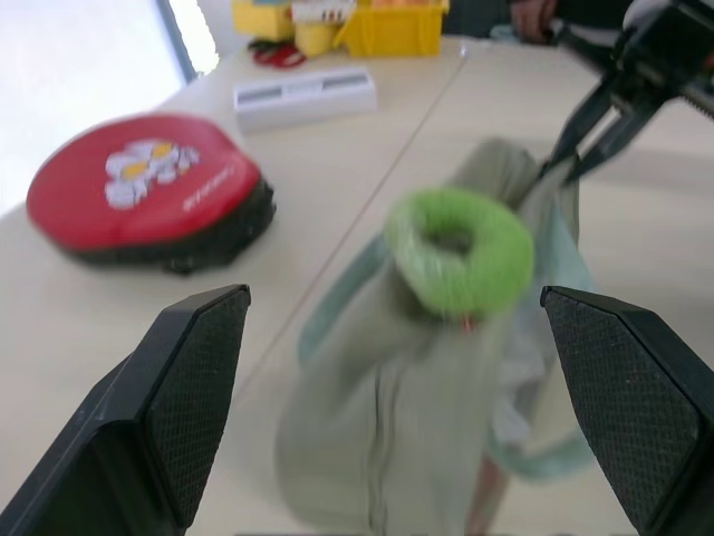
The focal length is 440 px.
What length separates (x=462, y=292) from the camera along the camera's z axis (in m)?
0.17

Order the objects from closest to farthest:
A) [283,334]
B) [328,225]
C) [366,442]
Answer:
[366,442], [283,334], [328,225]

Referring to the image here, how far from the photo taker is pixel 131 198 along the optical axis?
40.1 centimetres

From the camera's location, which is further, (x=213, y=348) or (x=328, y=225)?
(x=328, y=225)

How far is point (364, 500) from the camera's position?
0.574ft

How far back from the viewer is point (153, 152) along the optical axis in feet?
1.46

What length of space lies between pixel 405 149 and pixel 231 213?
250 millimetres

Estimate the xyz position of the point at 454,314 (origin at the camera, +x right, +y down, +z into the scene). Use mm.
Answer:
(39, 18, 175)

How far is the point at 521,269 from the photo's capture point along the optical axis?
0.17 metres

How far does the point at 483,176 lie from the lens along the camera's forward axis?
0.803 ft

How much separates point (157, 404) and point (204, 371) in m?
0.01

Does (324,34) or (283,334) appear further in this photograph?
(324,34)

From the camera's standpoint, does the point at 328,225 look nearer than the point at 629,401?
No

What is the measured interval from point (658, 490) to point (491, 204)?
0.14 m

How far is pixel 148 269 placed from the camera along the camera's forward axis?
1.426ft

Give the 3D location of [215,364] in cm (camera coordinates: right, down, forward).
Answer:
(-2.5, 1.7, 8.0)

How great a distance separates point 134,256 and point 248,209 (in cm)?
10.8

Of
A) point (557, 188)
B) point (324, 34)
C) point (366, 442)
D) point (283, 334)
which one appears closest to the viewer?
point (366, 442)

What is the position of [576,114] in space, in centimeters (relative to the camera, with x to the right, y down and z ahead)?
(13.7, -9.7, 27.4)

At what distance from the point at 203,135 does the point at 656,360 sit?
0.47 m

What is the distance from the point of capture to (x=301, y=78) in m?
0.61

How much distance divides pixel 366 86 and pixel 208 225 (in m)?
0.33

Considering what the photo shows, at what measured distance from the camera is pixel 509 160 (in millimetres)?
248
